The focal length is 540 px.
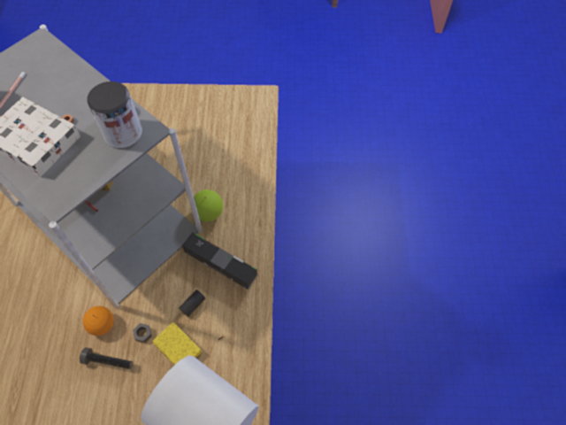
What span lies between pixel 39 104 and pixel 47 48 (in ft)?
0.51

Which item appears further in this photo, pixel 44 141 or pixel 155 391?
pixel 44 141

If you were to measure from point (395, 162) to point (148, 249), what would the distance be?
1.25 meters

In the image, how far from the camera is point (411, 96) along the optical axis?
2.45 meters

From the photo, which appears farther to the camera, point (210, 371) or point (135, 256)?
point (135, 256)

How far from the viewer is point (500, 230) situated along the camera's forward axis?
2.12 meters

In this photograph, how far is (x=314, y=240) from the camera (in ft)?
6.87

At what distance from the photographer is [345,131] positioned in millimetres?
2353

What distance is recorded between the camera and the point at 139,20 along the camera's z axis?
8.806 feet

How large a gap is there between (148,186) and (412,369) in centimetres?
114.4

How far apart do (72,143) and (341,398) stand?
123.5 cm

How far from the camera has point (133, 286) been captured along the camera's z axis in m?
1.34

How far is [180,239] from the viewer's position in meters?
1.40

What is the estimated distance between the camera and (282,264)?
204.4 cm

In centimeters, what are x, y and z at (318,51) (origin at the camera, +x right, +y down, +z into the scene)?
(17.1, -76.8, 258.6)

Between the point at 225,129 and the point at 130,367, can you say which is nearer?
the point at 130,367

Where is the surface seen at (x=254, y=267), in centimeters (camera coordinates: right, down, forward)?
(-7.1, 13.6, 132.6)
